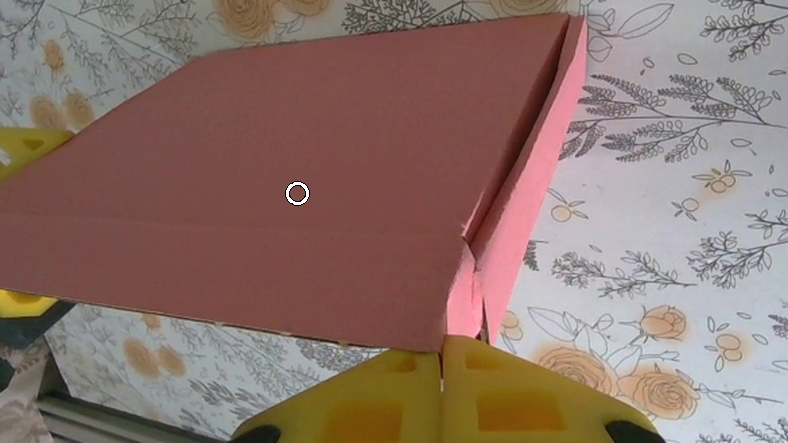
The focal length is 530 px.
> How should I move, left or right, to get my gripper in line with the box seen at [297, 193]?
Left
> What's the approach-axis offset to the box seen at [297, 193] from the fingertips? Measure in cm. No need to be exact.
~5 centimetres
